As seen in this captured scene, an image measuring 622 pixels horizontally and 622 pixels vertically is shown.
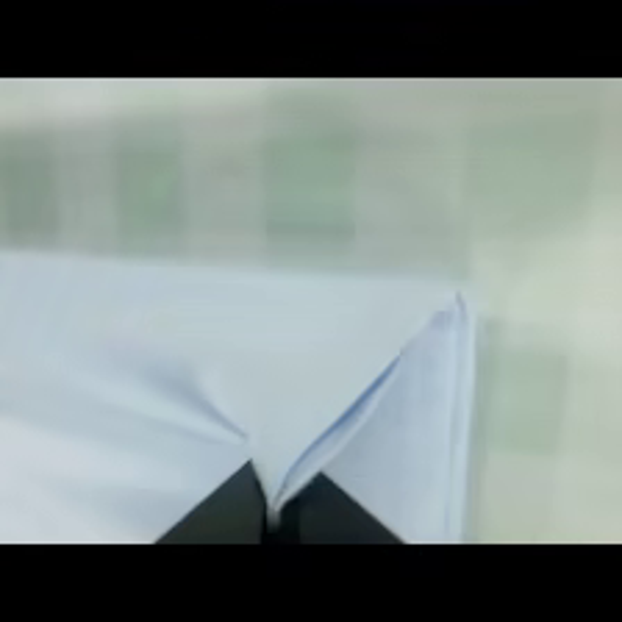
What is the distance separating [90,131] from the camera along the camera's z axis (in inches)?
11.40

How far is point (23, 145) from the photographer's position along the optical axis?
0.312 metres

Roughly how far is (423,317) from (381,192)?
0.157 feet

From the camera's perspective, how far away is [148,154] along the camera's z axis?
27.6 centimetres

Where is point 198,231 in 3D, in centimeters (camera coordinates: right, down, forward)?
(-3.1, -4.9, 27.4)

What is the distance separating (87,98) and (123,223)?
0.187ft

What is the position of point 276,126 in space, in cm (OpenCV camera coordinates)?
(0.2, -8.4, 24.3)

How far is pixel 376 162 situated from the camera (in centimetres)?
22.7

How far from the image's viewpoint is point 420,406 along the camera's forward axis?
242 millimetres

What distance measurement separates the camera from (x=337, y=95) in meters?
0.228

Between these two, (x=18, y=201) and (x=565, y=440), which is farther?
(x=18, y=201)

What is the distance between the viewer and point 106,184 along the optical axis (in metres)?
0.292

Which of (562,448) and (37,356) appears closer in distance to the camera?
(562,448)

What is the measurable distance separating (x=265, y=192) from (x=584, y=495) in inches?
6.38

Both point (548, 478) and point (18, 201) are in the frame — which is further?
point (18, 201)

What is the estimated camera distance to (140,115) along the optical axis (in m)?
0.274

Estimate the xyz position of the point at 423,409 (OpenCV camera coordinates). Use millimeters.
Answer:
(58, 24, 242)

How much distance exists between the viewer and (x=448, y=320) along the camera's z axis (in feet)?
0.751

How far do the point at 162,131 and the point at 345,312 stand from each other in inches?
4.34

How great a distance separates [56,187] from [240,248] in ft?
0.346

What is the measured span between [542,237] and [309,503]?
0.397 ft
